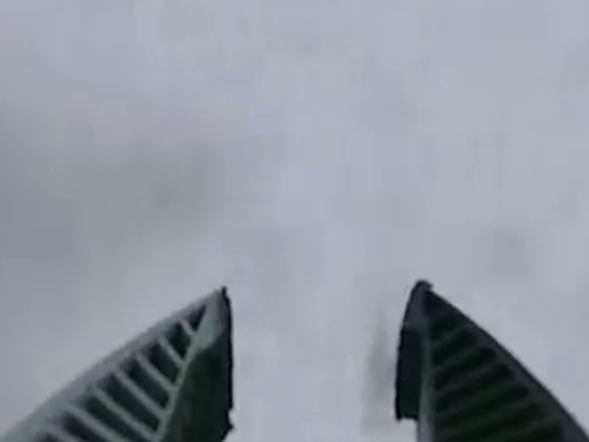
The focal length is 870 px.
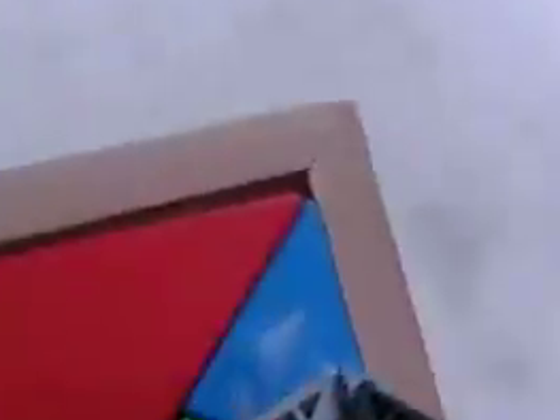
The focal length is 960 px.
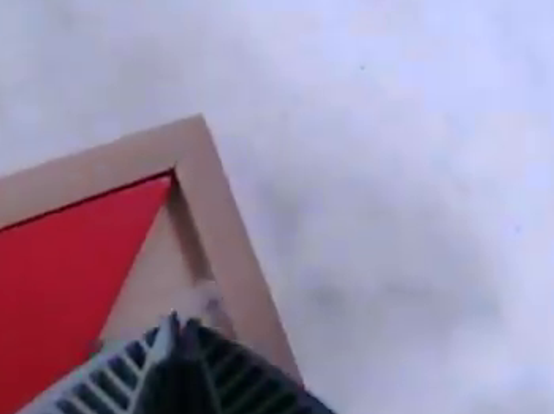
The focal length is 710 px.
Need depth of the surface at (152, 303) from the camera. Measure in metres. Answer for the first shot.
0.161 m

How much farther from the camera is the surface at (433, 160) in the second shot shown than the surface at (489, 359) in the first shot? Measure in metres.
0.032 m

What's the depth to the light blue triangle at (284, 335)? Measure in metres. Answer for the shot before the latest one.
0.127 m

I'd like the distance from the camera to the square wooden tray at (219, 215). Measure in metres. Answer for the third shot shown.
0.142 m

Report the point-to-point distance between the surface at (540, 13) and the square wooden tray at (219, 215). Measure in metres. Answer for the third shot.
0.097 m

